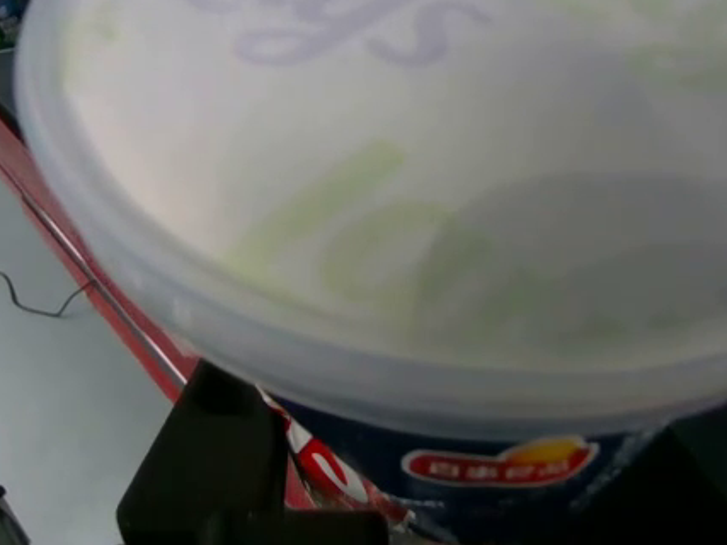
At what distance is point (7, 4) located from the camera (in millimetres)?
458

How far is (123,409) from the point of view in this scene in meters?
1.267

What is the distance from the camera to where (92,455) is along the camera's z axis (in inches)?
48.11

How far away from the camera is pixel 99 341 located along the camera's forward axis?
4.431ft

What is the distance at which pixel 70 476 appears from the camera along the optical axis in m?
1.202

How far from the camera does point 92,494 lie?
1.182 m

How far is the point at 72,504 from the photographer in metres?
1.175

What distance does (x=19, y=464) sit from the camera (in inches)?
48.00
